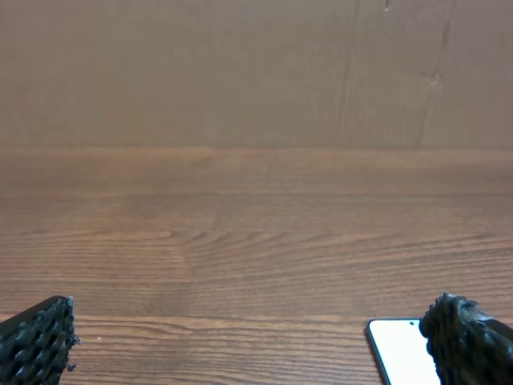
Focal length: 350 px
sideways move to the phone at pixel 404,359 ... right: 12 centimeters
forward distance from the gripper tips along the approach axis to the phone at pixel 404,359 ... 11 centimeters
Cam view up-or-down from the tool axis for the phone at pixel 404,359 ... down
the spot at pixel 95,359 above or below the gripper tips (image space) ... below
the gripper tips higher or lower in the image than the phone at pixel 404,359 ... higher
